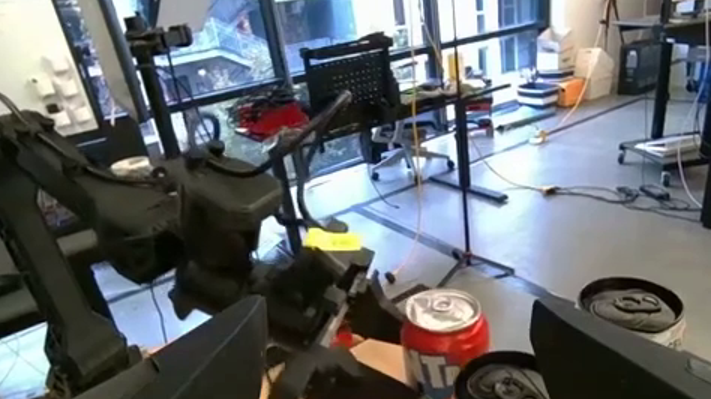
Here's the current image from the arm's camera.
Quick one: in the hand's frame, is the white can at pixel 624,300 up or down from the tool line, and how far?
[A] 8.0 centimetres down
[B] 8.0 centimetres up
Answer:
[A]
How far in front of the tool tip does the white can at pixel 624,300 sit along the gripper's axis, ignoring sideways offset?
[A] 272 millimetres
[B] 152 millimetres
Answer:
[B]
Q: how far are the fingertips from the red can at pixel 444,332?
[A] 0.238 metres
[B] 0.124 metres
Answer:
[A]
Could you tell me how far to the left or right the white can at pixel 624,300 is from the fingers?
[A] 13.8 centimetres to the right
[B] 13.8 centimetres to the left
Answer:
[A]
